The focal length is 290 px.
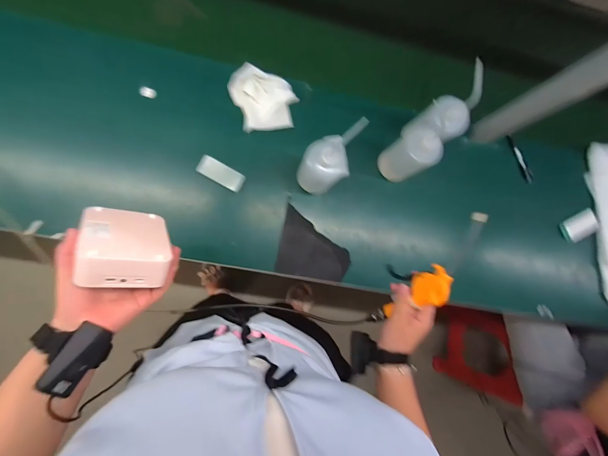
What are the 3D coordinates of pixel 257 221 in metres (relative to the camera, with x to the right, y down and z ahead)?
(-0.106, -0.014, 0.668)

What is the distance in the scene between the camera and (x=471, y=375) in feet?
3.935

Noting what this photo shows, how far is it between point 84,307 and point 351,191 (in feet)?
1.745

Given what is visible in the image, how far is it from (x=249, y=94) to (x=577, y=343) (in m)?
1.125

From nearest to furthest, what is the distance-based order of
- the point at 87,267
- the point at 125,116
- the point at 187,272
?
1. the point at 87,267
2. the point at 125,116
3. the point at 187,272

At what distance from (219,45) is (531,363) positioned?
120.7cm

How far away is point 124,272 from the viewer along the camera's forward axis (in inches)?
13.51

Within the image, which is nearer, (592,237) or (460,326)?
(592,237)

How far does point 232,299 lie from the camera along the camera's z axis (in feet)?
4.078

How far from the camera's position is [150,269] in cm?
35.4

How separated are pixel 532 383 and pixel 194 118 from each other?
3.955 feet

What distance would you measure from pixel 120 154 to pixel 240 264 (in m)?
0.349

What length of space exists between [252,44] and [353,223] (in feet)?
1.536

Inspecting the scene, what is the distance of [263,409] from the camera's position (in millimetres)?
240

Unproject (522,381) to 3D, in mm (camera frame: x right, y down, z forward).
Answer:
(684, 480, 916)

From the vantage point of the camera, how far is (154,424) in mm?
211

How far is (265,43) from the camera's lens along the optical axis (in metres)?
0.673

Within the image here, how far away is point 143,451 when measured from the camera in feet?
0.634

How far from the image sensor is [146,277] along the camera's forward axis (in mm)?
358

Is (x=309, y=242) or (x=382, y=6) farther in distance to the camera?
(x=382, y=6)

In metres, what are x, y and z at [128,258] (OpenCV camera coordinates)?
(-0.200, 0.034, 0.334)

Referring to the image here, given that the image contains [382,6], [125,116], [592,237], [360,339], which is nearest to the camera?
[360,339]

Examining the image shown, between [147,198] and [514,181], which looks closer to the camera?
[147,198]
